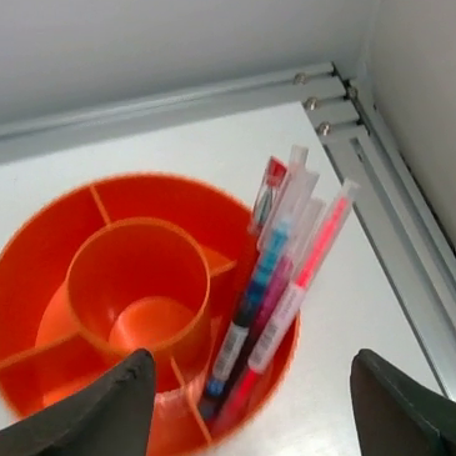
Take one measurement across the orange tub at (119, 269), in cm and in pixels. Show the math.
Physical size ≈ 14.1 cm
Edge pixels: (76, 190), (189, 455)
Size in pixels = √((189 - 76)² + (455 - 190)²) = 288 px
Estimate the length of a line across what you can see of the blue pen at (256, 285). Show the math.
Physical size ≈ 12.1 cm
Edge pixels: (201, 413), (307, 171)
Size in pixels = √((307 - 201)² + (413 - 171)²) = 264 px
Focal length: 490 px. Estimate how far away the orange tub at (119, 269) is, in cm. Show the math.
Distance = focal length · physical size / size in pixels = 490 · 14.1 / 288 = 24.0 cm
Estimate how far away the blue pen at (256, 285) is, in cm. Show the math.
Distance = focal length · physical size / size in pixels = 490 · 12.1 / 264 = 22.5 cm
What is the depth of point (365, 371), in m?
0.13
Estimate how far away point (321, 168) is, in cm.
38.8
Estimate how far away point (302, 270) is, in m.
0.23
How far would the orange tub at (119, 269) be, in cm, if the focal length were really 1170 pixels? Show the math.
Distance = focal length · physical size / size in pixels = 1170 · 14.1 / 288 = 57.3 cm
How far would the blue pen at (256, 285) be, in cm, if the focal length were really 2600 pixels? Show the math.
Distance = focal length · physical size / size in pixels = 2600 · 12.1 / 264 = 119.2 cm
